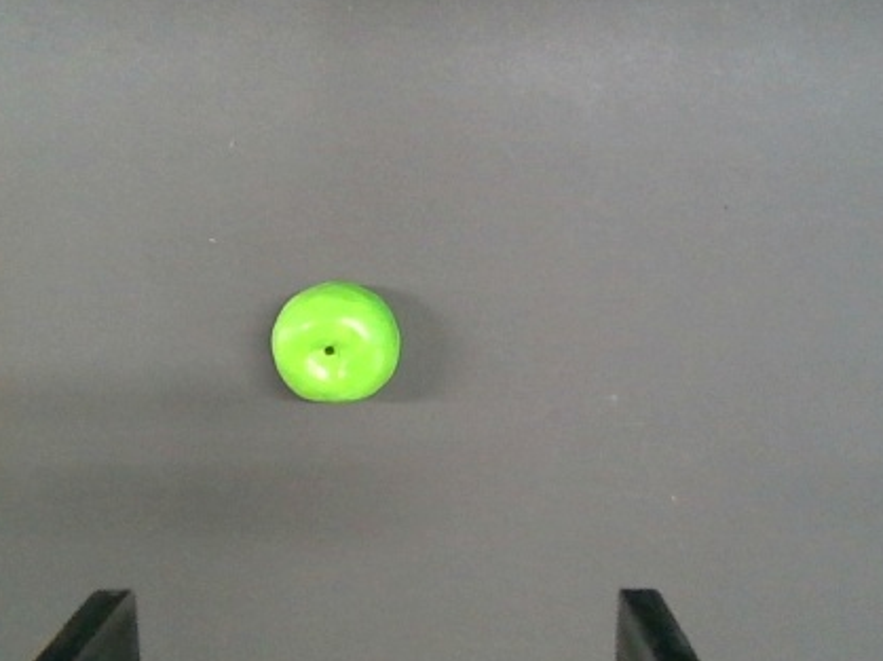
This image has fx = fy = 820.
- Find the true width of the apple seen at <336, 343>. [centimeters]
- about 8.0 cm
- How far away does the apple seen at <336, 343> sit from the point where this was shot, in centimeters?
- about 48.8 cm
